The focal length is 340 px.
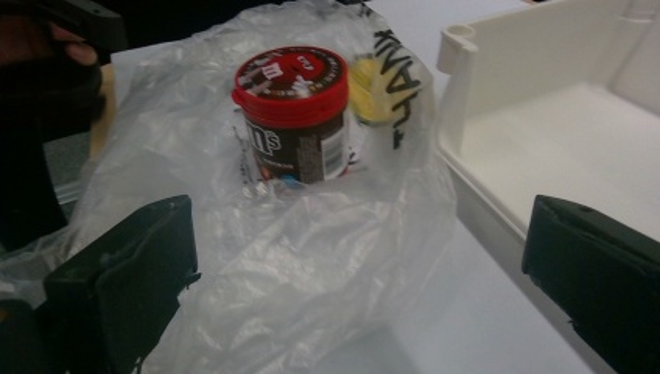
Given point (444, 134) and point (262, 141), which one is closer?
point (262, 141)

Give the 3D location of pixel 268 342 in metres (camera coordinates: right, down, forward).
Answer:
(-0.023, 0.059, 0.128)

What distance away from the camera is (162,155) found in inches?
7.25

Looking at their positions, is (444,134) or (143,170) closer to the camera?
(143,170)

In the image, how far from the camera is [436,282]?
0.581 ft

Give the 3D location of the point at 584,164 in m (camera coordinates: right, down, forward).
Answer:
(0.174, -0.015, 0.229)

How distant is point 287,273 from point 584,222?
11.5cm

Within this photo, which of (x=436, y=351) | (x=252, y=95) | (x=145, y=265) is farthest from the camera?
(x=252, y=95)

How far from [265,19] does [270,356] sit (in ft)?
0.94

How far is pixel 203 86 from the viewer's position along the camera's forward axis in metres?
0.25

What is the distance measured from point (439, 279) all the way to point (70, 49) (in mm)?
338

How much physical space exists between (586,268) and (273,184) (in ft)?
0.51

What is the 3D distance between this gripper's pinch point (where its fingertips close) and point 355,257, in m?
0.05

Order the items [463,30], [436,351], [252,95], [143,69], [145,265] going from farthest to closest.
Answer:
[143,69]
[463,30]
[252,95]
[436,351]
[145,265]

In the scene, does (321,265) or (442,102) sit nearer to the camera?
(321,265)

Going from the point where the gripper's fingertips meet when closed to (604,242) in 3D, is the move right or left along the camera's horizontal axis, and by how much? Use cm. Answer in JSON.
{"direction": "right", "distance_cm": 4.6}

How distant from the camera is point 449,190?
0.551ft

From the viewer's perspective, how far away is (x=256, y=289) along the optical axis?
0.15 m

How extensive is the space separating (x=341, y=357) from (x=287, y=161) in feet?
0.35

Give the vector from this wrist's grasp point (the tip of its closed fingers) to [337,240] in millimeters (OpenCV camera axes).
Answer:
(-5, 20, 53)

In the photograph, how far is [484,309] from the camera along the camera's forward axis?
166mm

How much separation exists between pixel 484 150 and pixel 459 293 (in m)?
0.12

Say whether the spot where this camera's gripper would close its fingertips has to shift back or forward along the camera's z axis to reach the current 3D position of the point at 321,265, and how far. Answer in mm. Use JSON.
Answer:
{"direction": "forward", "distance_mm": 45}

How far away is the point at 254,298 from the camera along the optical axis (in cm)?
14.3

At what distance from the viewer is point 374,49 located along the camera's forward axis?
0.28 metres

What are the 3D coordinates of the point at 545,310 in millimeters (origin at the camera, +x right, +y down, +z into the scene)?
(106, 61, 164)

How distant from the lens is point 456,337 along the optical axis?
0.16 meters
